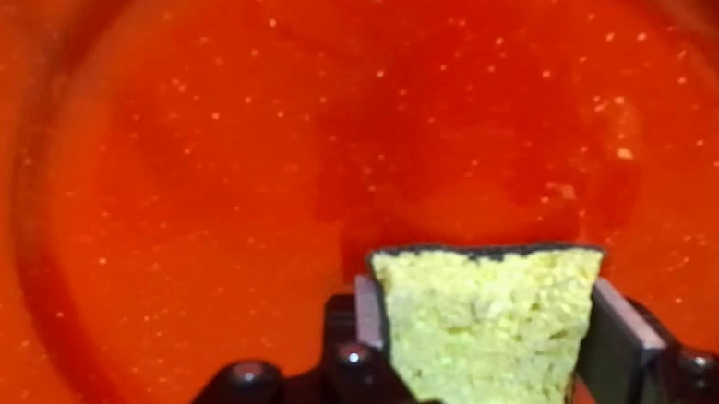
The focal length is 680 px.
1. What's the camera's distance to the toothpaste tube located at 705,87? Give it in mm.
no toothpaste tube in this image
